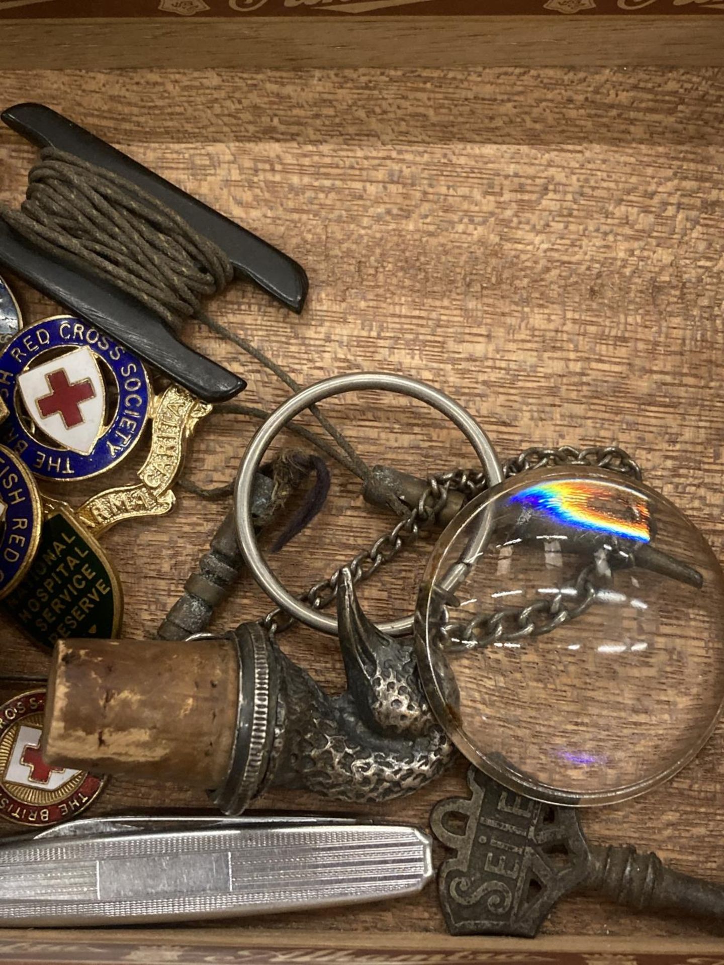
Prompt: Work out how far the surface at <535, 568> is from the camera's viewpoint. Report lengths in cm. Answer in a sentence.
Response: It's 21.2 cm away.

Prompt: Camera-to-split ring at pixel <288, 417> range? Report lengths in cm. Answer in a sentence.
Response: The camera is 22.2 cm from the split ring at pixel <288, 417>.

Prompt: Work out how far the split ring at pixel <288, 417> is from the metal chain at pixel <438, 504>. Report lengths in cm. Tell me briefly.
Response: Estimated: 2.7 cm.

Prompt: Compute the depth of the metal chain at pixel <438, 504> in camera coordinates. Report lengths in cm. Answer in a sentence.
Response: I'd estimate 22.4 cm.

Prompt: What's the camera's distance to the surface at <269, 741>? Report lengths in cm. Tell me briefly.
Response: 20.3 cm or so.

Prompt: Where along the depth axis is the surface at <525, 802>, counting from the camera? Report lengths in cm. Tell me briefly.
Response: About 22.0 cm from the camera.

